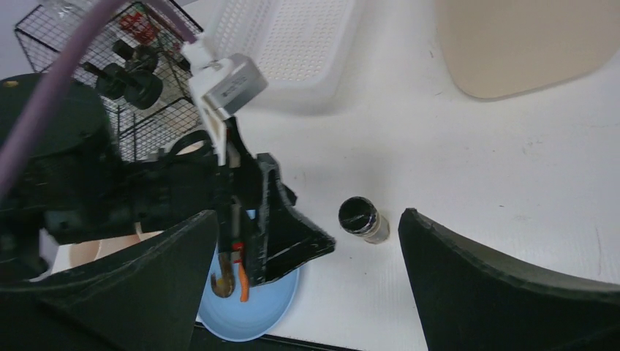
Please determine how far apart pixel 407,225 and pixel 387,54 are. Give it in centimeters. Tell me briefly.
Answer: About 43.3 cm apart.
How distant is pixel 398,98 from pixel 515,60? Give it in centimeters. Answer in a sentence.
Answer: They're about 15.4 cm apart.
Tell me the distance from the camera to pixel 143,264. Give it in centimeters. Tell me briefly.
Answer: Close to 8.4 cm.
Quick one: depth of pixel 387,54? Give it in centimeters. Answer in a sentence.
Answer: It's roughly 50.3 cm from the lens.
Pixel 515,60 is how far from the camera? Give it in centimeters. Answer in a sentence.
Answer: I'd say 41.2 cm.
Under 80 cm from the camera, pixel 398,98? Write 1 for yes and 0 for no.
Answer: 1
